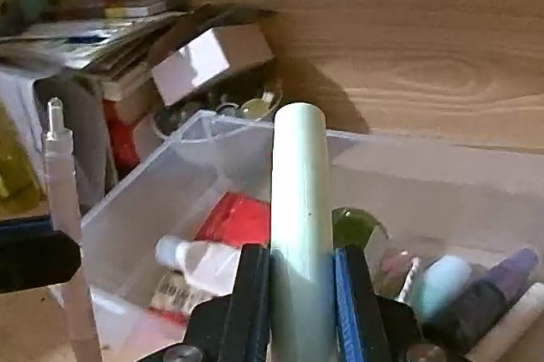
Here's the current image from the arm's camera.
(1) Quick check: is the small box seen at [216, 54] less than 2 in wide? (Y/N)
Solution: Y
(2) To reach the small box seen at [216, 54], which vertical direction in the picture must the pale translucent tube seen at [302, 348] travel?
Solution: Up
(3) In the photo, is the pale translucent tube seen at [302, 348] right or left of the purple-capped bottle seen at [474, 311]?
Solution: Left
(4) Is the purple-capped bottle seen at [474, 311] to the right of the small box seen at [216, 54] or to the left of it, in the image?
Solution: Right
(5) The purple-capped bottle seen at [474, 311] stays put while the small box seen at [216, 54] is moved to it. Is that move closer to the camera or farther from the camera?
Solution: Closer
